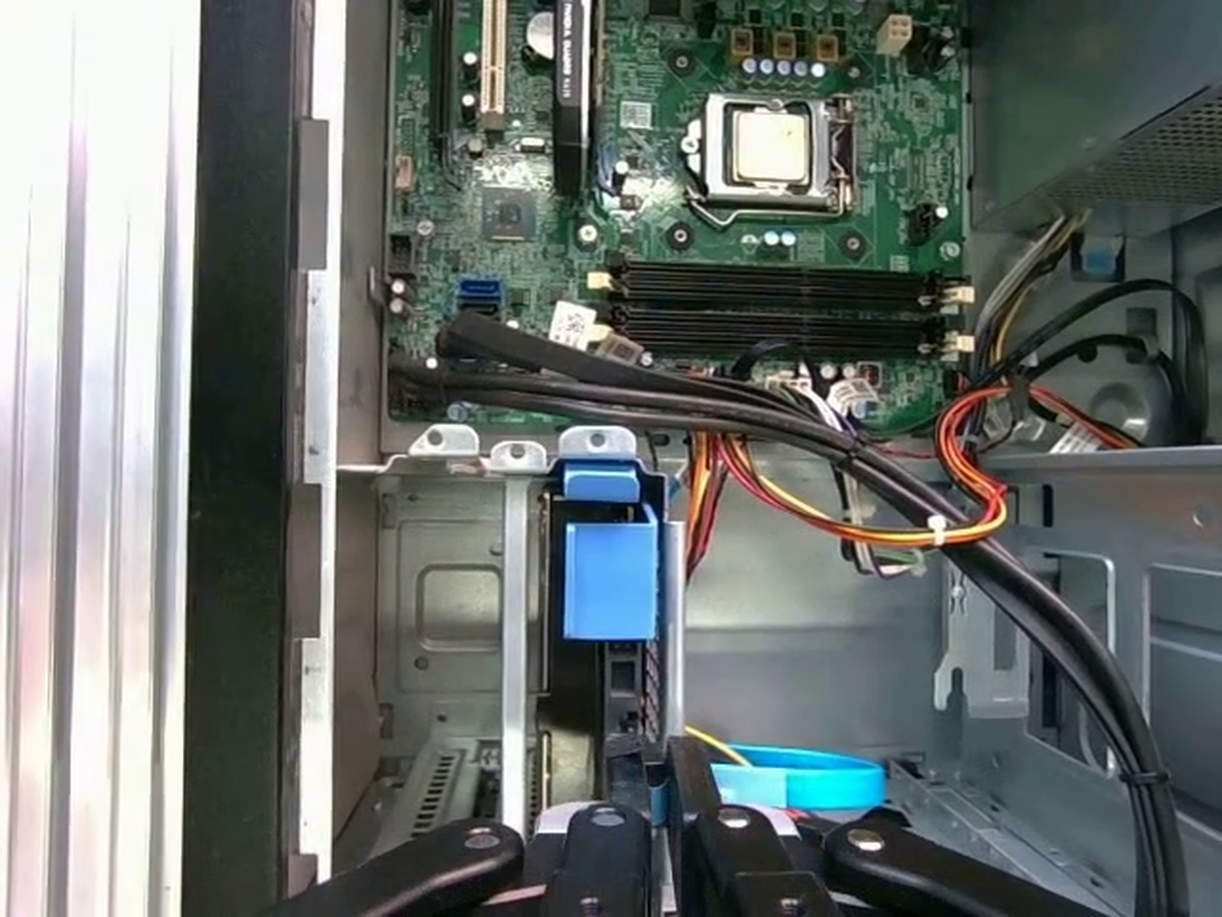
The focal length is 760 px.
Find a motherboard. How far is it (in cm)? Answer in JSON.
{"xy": [715, 176], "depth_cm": 31.3}
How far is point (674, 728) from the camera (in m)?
0.180
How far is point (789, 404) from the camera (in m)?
0.263
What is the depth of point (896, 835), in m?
0.106
